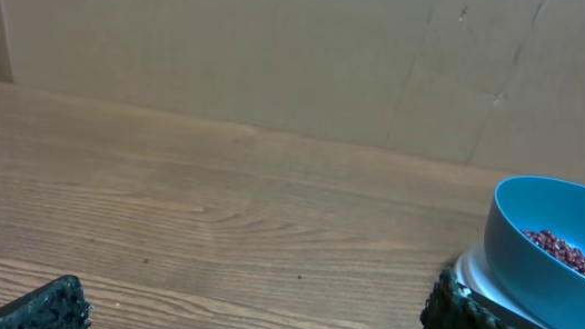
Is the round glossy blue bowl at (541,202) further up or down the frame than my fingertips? Up.
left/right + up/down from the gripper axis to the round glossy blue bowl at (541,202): 10.7 inches to the right and 4.4 inches down.
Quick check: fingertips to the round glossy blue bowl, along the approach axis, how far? 9.1 inches.
